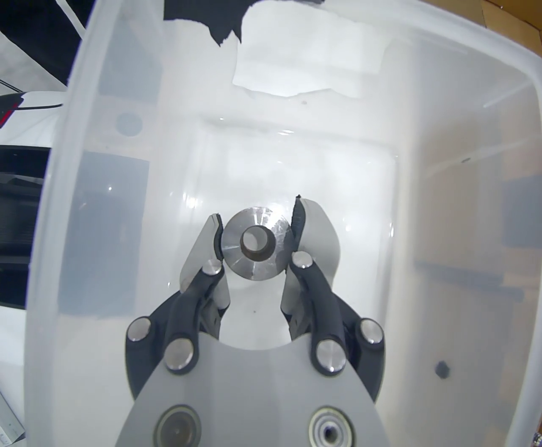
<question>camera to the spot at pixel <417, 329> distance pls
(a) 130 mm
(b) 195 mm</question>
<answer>a</answer>
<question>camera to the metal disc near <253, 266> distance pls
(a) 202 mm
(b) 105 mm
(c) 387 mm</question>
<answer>b</answer>
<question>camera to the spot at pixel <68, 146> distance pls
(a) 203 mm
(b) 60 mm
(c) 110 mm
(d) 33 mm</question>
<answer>b</answer>
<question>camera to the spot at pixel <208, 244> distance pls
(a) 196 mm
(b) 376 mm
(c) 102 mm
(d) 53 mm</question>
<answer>c</answer>
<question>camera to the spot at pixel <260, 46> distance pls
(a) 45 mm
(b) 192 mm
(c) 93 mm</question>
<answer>c</answer>
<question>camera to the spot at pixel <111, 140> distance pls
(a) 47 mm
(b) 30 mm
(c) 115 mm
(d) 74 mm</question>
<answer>d</answer>
